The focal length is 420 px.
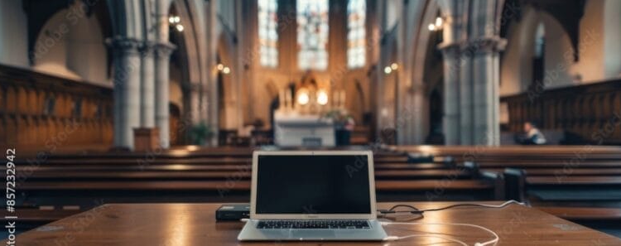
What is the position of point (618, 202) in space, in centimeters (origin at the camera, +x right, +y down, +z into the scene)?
(302, 78, 414)

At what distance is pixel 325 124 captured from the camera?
14.9m

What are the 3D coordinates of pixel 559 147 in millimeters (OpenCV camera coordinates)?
(5928, 592, 10087)

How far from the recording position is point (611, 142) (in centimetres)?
1359

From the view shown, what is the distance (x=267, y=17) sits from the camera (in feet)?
102

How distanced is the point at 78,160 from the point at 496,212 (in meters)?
6.67

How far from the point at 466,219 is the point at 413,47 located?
1795 centimetres

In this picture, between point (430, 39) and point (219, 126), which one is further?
point (219, 126)

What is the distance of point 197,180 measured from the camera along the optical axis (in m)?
4.55

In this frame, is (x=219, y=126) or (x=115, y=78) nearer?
(x=115, y=78)

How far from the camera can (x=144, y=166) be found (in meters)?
5.78

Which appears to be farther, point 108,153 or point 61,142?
point 61,142

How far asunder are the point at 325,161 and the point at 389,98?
72.7 ft

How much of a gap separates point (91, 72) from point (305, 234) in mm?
19375

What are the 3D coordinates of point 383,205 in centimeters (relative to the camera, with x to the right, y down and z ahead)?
(45, 50, 257)

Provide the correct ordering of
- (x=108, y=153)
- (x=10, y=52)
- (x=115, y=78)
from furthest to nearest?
(x=10, y=52) > (x=115, y=78) > (x=108, y=153)

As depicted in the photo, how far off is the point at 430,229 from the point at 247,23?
27.8m

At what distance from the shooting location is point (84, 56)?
18.0m

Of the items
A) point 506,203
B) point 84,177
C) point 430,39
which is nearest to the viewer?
point 506,203

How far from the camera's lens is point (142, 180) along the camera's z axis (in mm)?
4533

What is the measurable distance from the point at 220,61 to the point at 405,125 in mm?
10656

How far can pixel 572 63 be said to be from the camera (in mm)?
15796

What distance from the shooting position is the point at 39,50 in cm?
1540
